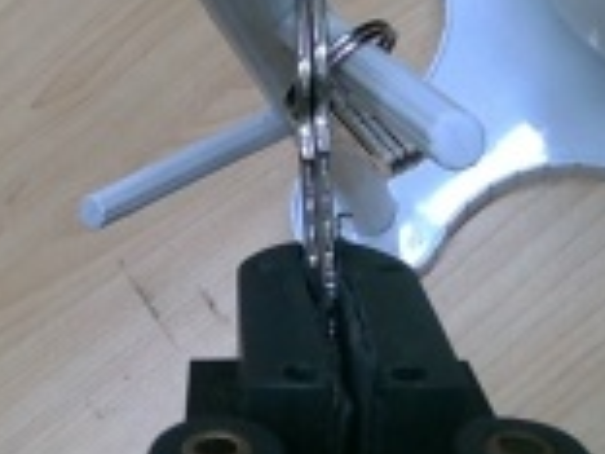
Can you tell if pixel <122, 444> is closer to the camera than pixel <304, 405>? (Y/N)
N.
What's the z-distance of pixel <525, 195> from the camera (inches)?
It's roughly 13 inches from the lens.
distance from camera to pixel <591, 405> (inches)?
Depth: 12 inches.
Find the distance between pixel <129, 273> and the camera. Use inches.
Around 13 inches.
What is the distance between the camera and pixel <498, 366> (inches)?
12 inches from the camera.
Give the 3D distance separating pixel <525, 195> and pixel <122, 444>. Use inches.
Close to 7 inches.
